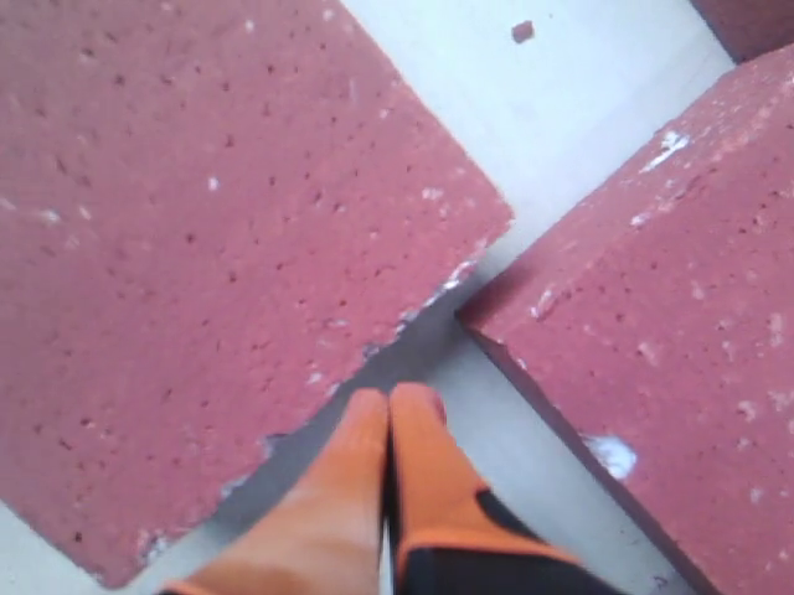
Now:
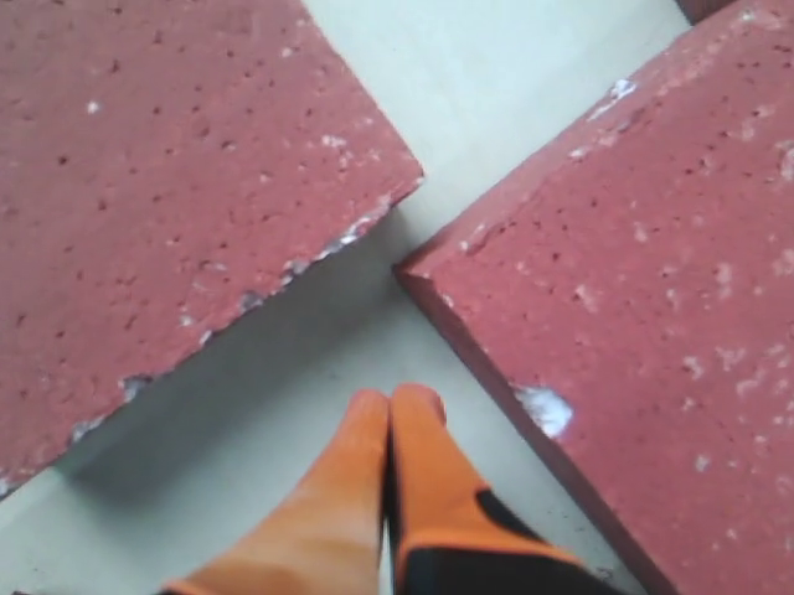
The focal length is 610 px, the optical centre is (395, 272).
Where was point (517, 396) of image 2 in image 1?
[586, 443]
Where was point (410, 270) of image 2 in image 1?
[479, 328]
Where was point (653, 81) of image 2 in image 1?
[705, 140]
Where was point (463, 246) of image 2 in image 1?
[532, 312]
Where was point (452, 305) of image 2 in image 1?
[525, 367]
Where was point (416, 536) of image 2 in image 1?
on the gripper
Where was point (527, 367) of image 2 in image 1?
[596, 419]
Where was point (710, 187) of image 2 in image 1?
[762, 244]
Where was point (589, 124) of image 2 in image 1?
[643, 178]
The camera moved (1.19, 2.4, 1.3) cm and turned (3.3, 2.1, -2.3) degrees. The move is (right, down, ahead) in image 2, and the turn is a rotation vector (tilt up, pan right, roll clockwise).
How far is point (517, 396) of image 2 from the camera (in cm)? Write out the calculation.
In image 1: (586, 443)
Lens distortion: small
With the camera's turn undone = (586, 443) rotated by (-3.3, -2.1, 2.3) degrees = (557, 487)
Parallax in y = 487 - 396 = 91 px
Pixels from centre = 487 - 272 = 215 px
Depth = (focal length · move down - pixels from centre · move ahead) / parallax = (610 · 2.4 - 215 · 1.3) / 91 = (1464 - 279.5) / 91 = 1184.5 / 91 = 13.0 cm
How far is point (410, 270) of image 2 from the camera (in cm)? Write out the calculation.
In image 1: (479, 328)
Lens distortion: small
With the camera's turn undone = (479, 328) rotated by (-3.3, -2.1, 2.3) degrees = (454, 366)
Parallax in y = 366 - 270 = 96 px
Pixels from centre = 366 - 272 = 94 px
Depth = (focal length · move down - pixels from centre · move ahead) / parallax = (610 · 2.4 - 94 · 1.3) / 96 = (1464 - 122.2) / 96 = 1341.8 / 96 = 14.0 cm
